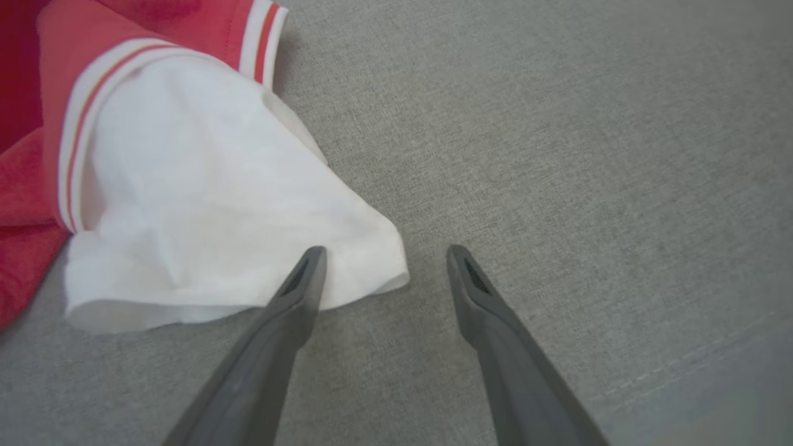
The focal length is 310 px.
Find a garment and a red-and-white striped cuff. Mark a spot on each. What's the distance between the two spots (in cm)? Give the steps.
Garment: at (196, 192), depth ≈ 9.2 cm
Red-and-white striped cuff: at (257, 39), depth ≈ 12.6 cm
Difference across the image ≈ 6.8 cm
Depth difference = 12.6 - 9.2 = 3.4 cm
Straight-line distance = √(difference across the image² + depth difference²) = √(6.8² + 3.4²) = 7.6 cm
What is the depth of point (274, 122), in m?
0.10
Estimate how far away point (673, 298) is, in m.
0.10
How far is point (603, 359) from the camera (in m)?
0.10
